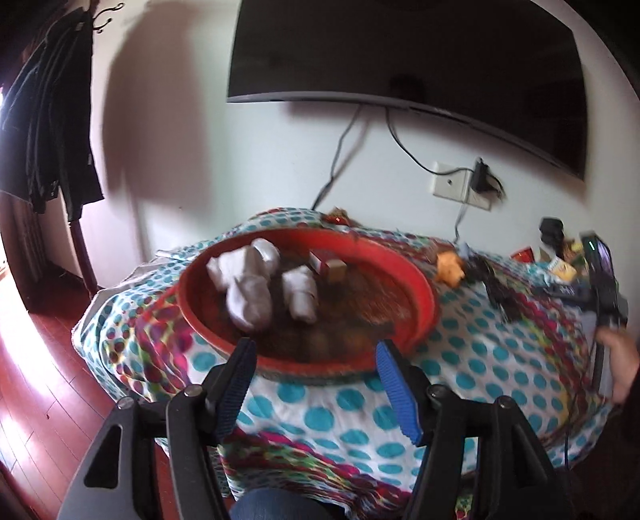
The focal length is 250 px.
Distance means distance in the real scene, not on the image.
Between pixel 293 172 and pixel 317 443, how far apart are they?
0.60 metres

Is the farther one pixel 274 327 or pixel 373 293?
pixel 373 293

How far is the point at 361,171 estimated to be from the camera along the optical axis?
1.871 feet

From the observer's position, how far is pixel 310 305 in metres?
0.27

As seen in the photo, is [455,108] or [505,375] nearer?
[505,375]

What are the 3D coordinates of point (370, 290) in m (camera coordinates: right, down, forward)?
(0.080, 0.021, 0.353)

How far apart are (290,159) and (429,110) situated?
36.8 cm

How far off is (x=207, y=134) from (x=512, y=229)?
933 millimetres

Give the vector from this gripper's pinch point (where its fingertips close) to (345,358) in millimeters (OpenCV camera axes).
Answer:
(30, 48, 107)

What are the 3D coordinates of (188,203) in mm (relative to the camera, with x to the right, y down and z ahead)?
(-421, -240, 711)

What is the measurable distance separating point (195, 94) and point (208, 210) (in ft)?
1.28

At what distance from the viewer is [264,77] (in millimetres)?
408

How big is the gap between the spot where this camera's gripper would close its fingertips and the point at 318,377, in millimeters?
76

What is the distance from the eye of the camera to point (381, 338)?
265mm

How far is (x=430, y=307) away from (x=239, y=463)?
1.032 ft

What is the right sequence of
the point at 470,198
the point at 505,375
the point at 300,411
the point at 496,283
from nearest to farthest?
the point at 300,411 → the point at 505,375 → the point at 496,283 → the point at 470,198

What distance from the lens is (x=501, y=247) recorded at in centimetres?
56.2

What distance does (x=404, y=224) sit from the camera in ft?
2.00

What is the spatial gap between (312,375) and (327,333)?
0.10 meters

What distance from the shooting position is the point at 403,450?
16.2 centimetres

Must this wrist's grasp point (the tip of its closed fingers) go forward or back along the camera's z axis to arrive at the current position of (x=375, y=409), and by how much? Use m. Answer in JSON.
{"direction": "forward", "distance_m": 0.055}

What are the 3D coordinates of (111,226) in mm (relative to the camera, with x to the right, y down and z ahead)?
(-952, -234, 839)

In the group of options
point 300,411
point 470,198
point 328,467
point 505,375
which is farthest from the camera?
point 470,198

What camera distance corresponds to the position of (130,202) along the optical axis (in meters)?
0.76

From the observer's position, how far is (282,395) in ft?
0.63

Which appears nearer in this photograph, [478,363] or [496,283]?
[478,363]

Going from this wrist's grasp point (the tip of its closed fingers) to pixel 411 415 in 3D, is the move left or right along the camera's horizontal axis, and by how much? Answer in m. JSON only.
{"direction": "right", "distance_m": 0.033}
